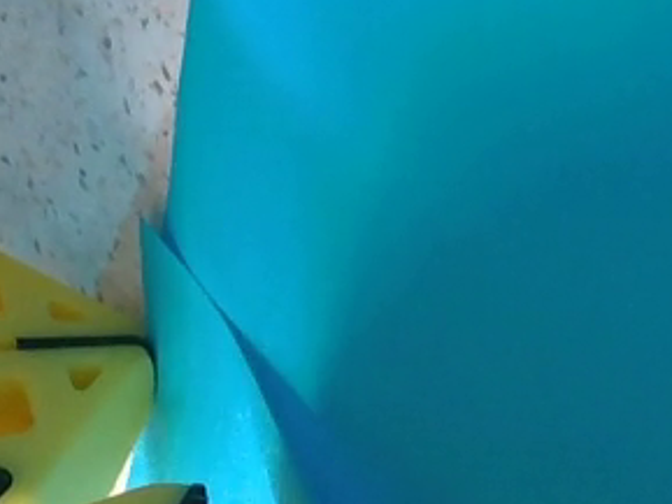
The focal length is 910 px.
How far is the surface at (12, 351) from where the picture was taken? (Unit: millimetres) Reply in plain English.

The distance from the camera to the surface at (12, 351) is 132 mm.

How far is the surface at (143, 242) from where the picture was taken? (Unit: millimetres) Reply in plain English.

The distance from the camera to the surface at (143, 242) is 147 mm.

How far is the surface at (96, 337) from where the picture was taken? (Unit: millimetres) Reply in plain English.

The distance from the camera to the surface at (96, 337) is 143 mm.

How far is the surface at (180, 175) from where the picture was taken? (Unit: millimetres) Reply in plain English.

The distance from the camera to the surface at (180, 175) is 133 mm.

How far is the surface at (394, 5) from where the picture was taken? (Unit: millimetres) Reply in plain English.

The distance from the camera to the surface at (394, 5) is 98 mm.

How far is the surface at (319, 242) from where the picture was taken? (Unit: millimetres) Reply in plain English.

The distance from the camera to the surface at (319, 242) is 114 mm.

